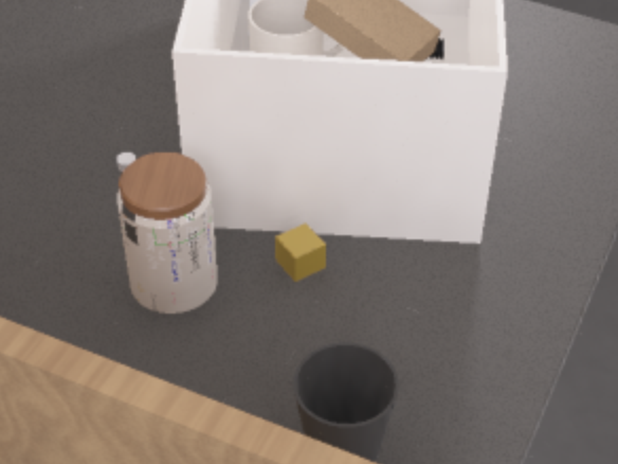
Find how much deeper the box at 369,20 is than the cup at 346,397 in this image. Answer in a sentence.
My estimate is 10.1 inches.
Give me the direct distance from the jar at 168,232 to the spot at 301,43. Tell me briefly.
Somewhere around 13.9 inches.
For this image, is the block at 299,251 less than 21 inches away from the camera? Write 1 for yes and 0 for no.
0
